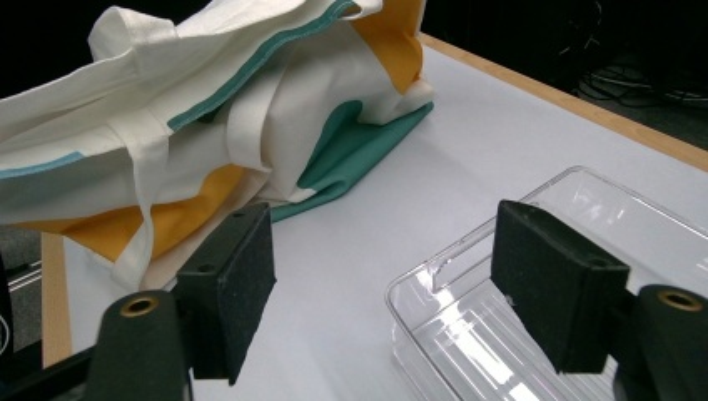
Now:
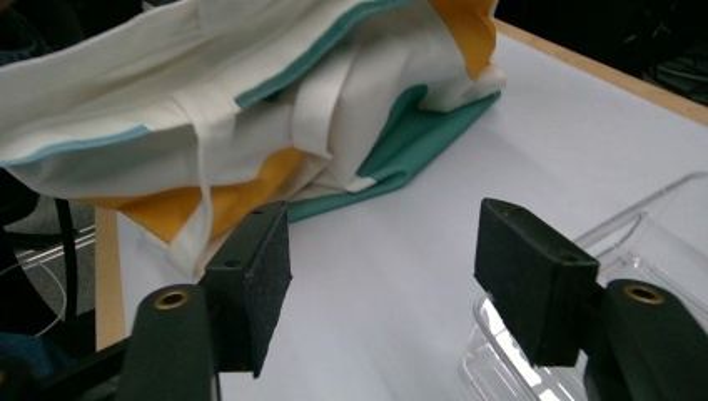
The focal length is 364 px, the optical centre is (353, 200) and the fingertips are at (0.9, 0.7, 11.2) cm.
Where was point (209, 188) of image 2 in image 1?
[149, 207]
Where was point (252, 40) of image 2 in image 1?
[184, 70]
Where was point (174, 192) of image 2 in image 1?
[118, 213]
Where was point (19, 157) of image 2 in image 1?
out of view
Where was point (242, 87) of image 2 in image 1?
[175, 112]
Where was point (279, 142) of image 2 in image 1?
[218, 160]
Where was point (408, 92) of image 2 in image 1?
[342, 108]
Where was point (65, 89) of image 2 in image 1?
[6, 126]
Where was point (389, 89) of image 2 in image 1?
[318, 106]
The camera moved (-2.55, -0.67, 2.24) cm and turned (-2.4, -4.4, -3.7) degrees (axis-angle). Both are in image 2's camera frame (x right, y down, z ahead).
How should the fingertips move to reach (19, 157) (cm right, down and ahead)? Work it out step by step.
Same point in image 1: out of view, so can't triangulate
Depth ≈ 15.9 cm
Right of the camera = (x − centre x) × depth / focal length = (19 − 353) × 15.9 / 364 = -14.6 cm
Down from the camera = (y − centre y) × depth / focal length = (157 − 200) × 15.9 / 364 = -1.9 cm
Offset = (right, down, depth) − fingertips = (-14.6, -1.9, 15.9) − (0.9, 0.7, 11.2) = (-15.5, -2.6, 4.7) cm
Between the fingers? no
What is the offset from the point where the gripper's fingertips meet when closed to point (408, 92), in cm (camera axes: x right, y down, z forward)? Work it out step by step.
Same point in image 1: (342, 108)
Lens distortion: small
With the camera's turn undone = (342, 108) rotated by (2.4, 4.4, 3.7) degrees = (377, 92)
Parallax in x = 377 − 408 = -31 px
Pixels from centre = 377 − 353 = 24 px
Depth = (focal length × move right − pixels from centre × move ahead) / parallax = (364 × (-2.55) − 24 × 2.24) / (-31) = (-928.2 − 53.76) / (-31) = -981.96 / (-31) = 31.7 cm
Right of the camera = (x − centre x) × depth / focal length = (408 − 353) × 31.7 / 364 = 4.8 cm
Down from the camera = (y − centre y) × depth / focal length = (92 − 200) × 31.7 / 364 = -9.4 cm
Offset = (right, down, depth) − fingertips = (4.8, -9.4, 31.7) − (0.9, 0.7, 11.2) = (3.9, -10.1, 20.5) cm
Between the fingers? no
